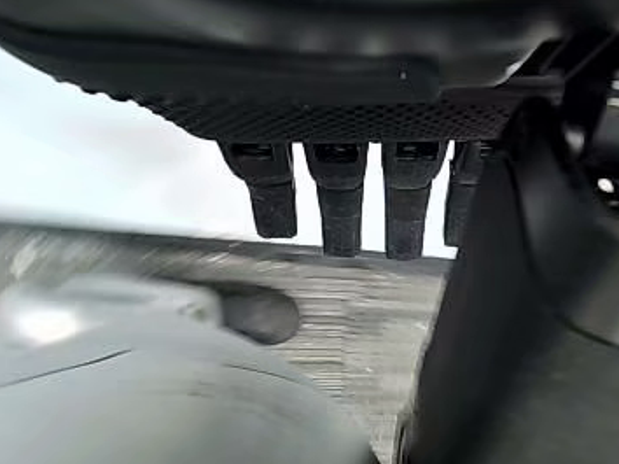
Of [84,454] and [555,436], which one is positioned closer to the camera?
[555,436]

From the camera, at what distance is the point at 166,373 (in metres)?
0.11

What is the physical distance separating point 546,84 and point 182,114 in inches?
2.13

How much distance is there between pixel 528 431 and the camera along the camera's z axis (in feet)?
0.20

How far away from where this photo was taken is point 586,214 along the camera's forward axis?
4.8 centimetres

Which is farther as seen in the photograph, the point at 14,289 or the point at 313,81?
the point at 14,289

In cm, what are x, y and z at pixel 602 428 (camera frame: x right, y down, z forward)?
(3.4, 2.3, 5.7)

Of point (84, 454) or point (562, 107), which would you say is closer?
point (562, 107)

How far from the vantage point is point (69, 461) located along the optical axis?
3.71 inches

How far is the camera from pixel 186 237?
53.6 centimetres

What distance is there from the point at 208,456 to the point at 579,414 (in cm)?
6.3

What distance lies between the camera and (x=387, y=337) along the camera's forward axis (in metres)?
0.56

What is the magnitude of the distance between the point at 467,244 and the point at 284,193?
7.8 cm

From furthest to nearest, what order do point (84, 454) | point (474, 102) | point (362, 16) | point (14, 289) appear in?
point (14, 289), point (84, 454), point (474, 102), point (362, 16)

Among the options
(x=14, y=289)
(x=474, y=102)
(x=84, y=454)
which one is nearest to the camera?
(x=474, y=102)

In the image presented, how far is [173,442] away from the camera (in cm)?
9.7

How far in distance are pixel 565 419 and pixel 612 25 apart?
0.141ft

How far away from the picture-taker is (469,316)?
0.07 meters

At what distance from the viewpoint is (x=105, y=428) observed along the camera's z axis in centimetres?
9.9

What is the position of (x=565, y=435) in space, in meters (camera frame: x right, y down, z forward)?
(0.030, 0.024, 0.060)

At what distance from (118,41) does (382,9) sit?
2.7 centimetres

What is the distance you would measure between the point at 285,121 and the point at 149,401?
0.06m

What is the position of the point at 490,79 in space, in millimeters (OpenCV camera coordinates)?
(21, -17, 58)
